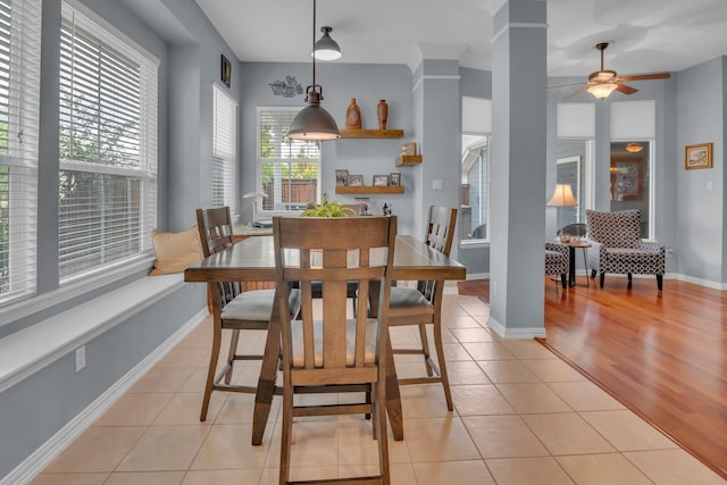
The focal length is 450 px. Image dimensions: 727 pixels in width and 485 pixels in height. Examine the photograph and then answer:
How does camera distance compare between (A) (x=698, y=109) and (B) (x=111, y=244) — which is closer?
(B) (x=111, y=244)

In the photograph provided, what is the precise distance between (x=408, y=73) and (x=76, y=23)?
393 cm

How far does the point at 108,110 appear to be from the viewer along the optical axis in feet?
9.85

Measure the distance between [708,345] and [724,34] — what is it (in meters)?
3.50

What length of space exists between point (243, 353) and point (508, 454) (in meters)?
1.98

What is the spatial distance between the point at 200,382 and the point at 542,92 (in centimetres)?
326

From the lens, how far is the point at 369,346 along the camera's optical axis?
1.73m

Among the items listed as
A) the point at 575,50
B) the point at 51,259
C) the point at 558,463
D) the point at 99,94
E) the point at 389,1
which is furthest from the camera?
the point at 575,50

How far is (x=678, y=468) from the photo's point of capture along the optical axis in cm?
186

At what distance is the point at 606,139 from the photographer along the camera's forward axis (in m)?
6.42

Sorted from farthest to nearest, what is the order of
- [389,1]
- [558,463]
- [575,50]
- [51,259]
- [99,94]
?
[575,50]
[389,1]
[99,94]
[51,259]
[558,463]

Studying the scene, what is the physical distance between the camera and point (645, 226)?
6430mm

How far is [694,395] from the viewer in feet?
8.41

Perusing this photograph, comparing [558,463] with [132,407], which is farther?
[132,407]

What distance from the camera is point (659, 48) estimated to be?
5.19m

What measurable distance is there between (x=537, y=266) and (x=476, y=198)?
2848 mm

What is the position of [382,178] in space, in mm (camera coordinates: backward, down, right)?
(-5715, -803, 237)

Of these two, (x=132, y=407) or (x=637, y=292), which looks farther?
(x=637, y=292)

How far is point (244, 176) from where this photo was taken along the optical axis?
225 inches

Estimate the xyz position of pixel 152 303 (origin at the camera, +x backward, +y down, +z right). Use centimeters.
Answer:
(-301, 41, -140)

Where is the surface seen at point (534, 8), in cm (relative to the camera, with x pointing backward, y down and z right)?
(-356, -184, 134)

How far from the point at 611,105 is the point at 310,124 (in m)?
5.28

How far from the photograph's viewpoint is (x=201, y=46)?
400cm
